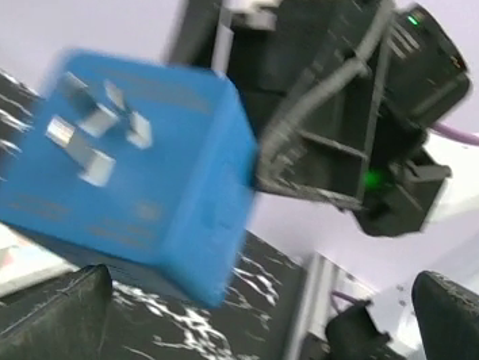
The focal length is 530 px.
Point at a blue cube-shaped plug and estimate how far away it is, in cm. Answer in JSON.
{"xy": [127, 176], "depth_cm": 14.8}
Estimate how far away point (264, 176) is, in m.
0.179
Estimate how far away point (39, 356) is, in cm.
10.4
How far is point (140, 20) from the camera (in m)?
0.798
